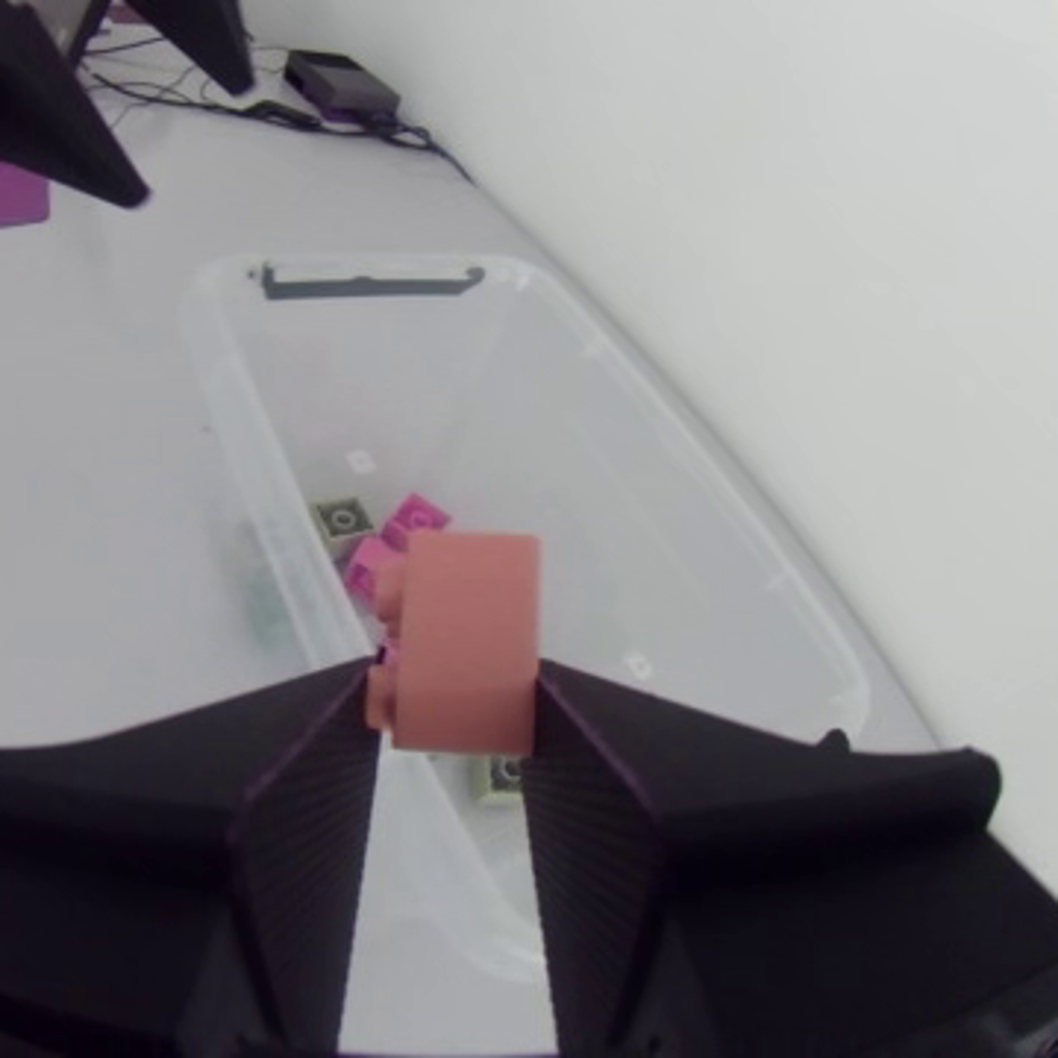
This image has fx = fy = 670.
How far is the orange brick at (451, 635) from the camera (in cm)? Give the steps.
Real size: about 3.2 cm
Edges: (451, 530), (451, 753)
Size in the image = 753 - 530 = 223 px
Depth = focal length * real size / size in the image = 670 * 3.2 / 223 = 9.6 cm
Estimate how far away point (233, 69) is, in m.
0.203
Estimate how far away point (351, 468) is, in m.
0.447
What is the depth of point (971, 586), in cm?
44.1
